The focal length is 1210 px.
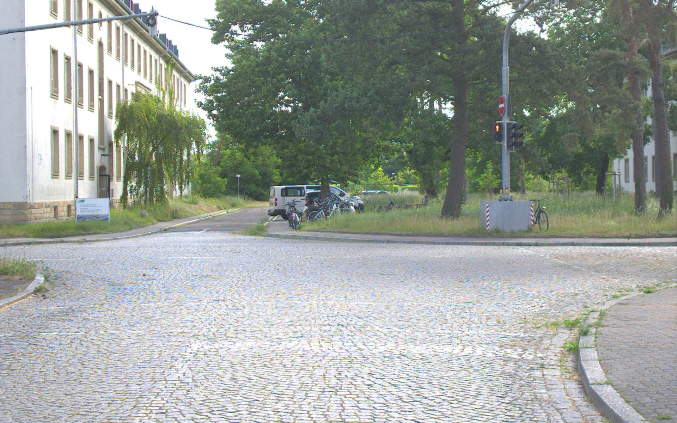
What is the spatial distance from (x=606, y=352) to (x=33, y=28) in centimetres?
4011

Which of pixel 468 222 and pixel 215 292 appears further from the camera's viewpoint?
pixel 468 222

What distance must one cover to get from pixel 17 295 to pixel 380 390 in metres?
9.42

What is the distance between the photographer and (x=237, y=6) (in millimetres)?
55684

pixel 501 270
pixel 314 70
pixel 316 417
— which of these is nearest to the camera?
pixel 316 417

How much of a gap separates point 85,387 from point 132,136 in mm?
60142

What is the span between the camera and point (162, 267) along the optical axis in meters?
23.8

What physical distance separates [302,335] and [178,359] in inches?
79.3

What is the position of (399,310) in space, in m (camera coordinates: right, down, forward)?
(0.79, 1.29, 15.13)

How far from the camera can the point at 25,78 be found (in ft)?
156

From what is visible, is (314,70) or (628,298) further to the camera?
(314,70)

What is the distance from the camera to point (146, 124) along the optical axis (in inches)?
2593

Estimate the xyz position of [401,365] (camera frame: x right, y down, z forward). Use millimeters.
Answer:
(565, 1372, 10542)

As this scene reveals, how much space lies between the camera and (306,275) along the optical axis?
2058 cm

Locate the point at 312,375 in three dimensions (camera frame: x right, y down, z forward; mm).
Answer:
(-193, 1371, 9896)

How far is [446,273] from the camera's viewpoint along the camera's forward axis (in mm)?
21782

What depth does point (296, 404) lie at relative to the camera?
335 inches

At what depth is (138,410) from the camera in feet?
27.0

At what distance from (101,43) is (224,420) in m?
55.5

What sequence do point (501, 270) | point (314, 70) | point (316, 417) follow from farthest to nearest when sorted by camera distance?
point (314, 70) > point (501, 270) > point (316, 417)

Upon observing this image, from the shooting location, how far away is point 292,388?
9.20 meters

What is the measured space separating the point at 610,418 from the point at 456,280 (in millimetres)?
11764

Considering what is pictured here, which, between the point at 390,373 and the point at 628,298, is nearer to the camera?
the point at 390,373
